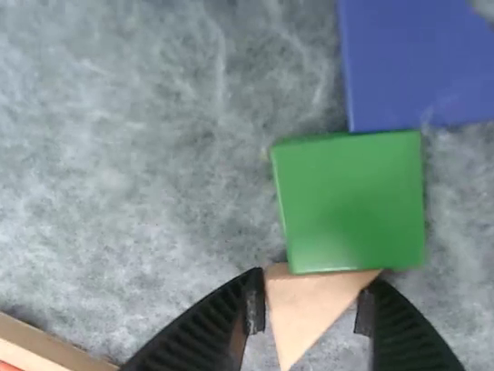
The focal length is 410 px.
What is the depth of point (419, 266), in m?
0.115
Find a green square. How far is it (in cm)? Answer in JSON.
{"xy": [350, 201], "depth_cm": 10.2}
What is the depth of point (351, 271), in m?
0.111
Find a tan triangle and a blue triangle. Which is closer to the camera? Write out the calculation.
Tan triangle: pixel (304, 314), depth ≈ 11.7 cm
Blue triangle: pixel (427, 59), depth ≈ 9.0 cm
Comparison: 9.0 < 11.7
Closer to the camera: blue triangle
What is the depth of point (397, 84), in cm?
9.3
